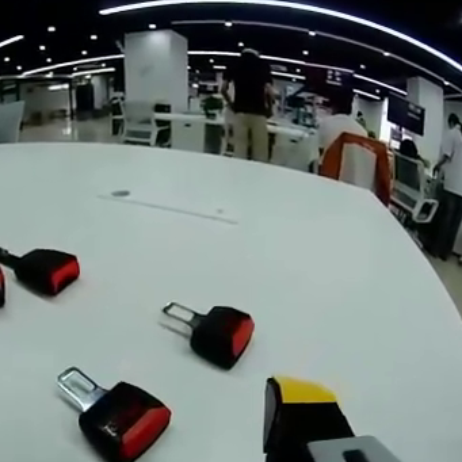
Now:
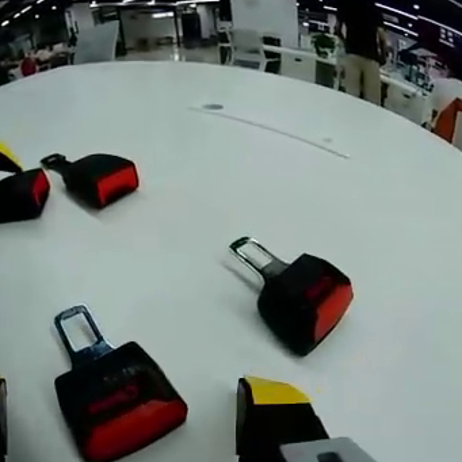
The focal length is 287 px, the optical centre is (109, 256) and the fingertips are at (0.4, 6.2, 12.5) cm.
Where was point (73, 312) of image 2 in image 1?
[69, 371]
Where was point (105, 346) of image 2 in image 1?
[101, 390]
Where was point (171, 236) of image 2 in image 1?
[115, 310]
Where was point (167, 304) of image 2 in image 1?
[129, 356]
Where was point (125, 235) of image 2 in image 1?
[78, 313]
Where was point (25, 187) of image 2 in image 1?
out of view
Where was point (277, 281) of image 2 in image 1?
[200, 327]
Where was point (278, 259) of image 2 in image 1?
[197, 313]
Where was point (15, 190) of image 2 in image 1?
out of view
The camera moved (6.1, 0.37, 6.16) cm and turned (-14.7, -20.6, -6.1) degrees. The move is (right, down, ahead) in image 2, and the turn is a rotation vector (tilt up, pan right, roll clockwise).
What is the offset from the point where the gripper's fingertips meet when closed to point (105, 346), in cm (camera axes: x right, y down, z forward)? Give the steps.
Same point in image 1: (101, 390)
Lens distortion: large, but it has little effect on this depth
Without the rotation = (101, 390) rotated by (14.7, 20.6, 6.1) degrees = (194, 316)
Disparity in x = 194 - 105 = 89 px
Pixels from centre = 194 - 109 = 85 px
Depth = (focal length × move right - pixels from centre × move ahead) / disparity = (287 × 6.1 - 85 × 6.16) / 89 = (1750.7 - 523.6) / 89 = 1227.1 / 89 = 13.8 cm
Right of the camera ≈ -0.2 cm
Down from the camera ≈ 4.5 cm
From the fingertips = (right, down, depth) - fingertips = (-0.2, 4.5, 13.8) - (0.4, 6.2, 12.5) = (-0.6, -1.7, 1.3) cm
Is that point where the fingertips would close? maybe
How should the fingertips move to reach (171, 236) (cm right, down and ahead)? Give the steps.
Same point in image 1: (115, 310)
Lens distortion: small
Without the rotation = (115, 310) rotated by (14.7, 20.6, 6.1) degrees = (221, 242)
Disparity in x = 221 - 171 = 50 px
Pixels from centre = 221 - 109 = 112 px
Depth = (focal length × move right - pixels from centre × move ahead) / disparity = (287 × 6.1 - 112 × 6.16) / 50 = (1750.7 - 689.92) / 50 = 1060.78 / 50 = 21.2 cm
Right of the camera = (x - centre x) × depth / focal length = (171 - 109) × 21.2 / 287 = 4.6 cm
Down from the camera = (y - centre y) × depth / focal length = (236 - 256) × 21.2 / 287 = -1.5 cm
From the fingertips = (right, down, depth) - fingertips = (4.6, -1.5, 21.2) - (0.4, 6.2, 12.5) = (4.2, -7.7, 8.7) cm
Is that point where the fingertips would close? no
